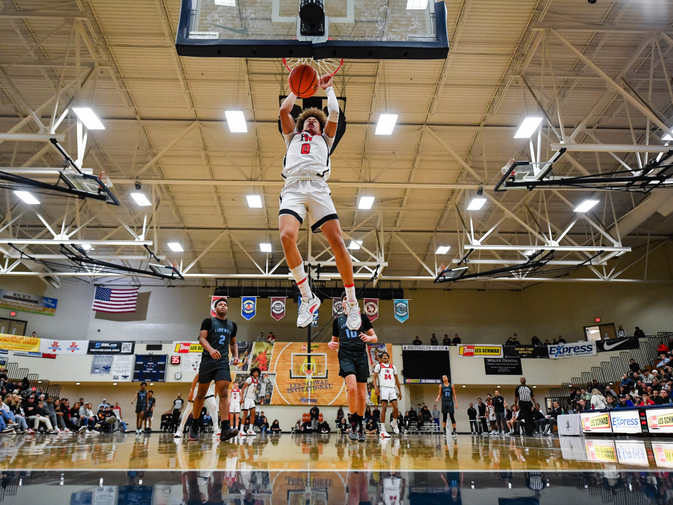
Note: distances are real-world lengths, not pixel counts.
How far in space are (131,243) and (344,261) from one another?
12351 millimetres

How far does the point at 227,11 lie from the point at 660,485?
506cm

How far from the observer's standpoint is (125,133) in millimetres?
15057

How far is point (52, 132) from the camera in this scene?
971 cm

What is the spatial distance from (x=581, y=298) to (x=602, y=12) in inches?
694

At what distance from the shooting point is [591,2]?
9814mm

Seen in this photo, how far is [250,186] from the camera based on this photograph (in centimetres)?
1791

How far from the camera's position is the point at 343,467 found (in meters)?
2.92

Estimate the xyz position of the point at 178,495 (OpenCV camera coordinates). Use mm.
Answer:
(-619, 951, 1817)

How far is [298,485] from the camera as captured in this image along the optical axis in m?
2.18

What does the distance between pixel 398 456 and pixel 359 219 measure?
1680 centimetres

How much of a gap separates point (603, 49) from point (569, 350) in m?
16.4

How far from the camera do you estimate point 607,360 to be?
22.4 metres

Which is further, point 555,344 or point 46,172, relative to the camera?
point 555,344

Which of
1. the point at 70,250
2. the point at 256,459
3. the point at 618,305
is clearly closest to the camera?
the point at 256,459

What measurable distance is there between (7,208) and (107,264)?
12.3ft

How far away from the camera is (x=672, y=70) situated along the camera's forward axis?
13133 millimetres

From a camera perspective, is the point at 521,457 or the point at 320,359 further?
the point at 320,359

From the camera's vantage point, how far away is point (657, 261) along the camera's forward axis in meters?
22.4

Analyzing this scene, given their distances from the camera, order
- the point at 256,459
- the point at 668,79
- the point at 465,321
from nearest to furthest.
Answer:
the point at 256,459 < the point at 668,79 < the point at 465,321

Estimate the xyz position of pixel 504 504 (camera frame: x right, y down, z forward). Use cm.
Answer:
(61, 91, 172)

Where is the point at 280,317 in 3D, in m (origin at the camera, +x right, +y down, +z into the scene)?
(-2.69, 3.11, 22.25)

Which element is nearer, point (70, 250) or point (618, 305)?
point (70, 250)
